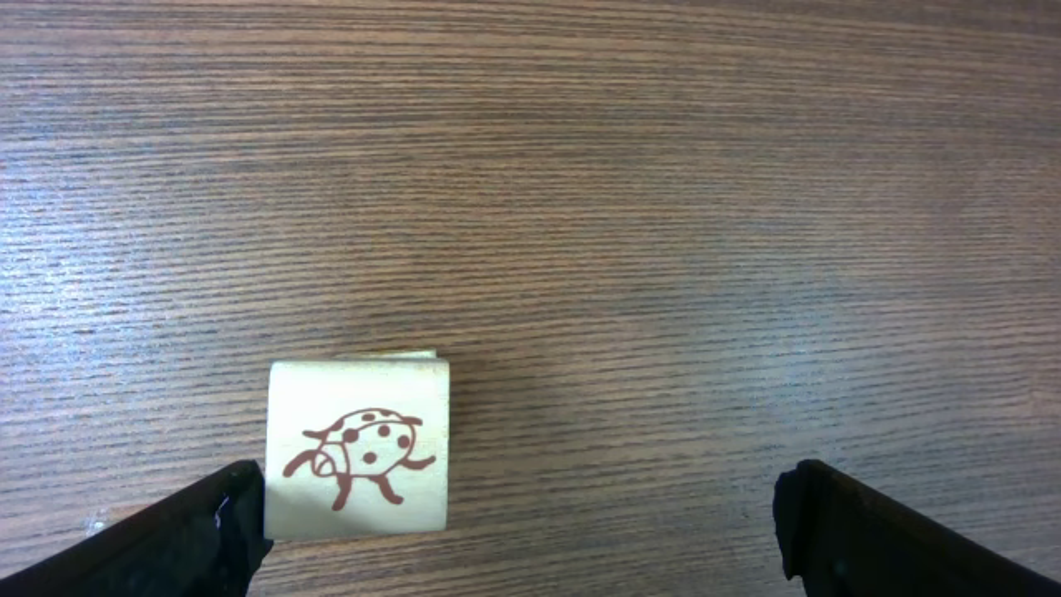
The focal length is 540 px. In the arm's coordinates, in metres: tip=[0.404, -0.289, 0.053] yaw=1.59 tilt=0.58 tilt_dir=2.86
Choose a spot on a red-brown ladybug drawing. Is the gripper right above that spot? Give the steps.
Red-brown ladybug drawing: at (358, 470)
Where the gripper would land: (485, 435)
Error right in the image ≈ -0.029 m
Error up in the image ≈ 0.004 m
Image right, in the arm's axes = (cos(yaw), sin(yaw)) = (cos(1.59), sin(1.59)) = (-0.019, 1.000)
Image up, in the arm's axes = (-sin(yaw), cos(yaw)) = (-1.000, -0.019)
Move = error right × image right + error up × image up = -0.029 × (-0.019, 1.000) + 0.004 × (-1.000, -0.019) = (-0.003, -0.029) m
Goal = tip + move = (0.404, -0.289) + (-0.003, -0.029) = (0.401, -0.318) m
Distance to move = √((-0.003)² + (-0.029)²) = 0.029 m
Lined up (within 0.02 m)? 0.029 ≥ 0.02, so no
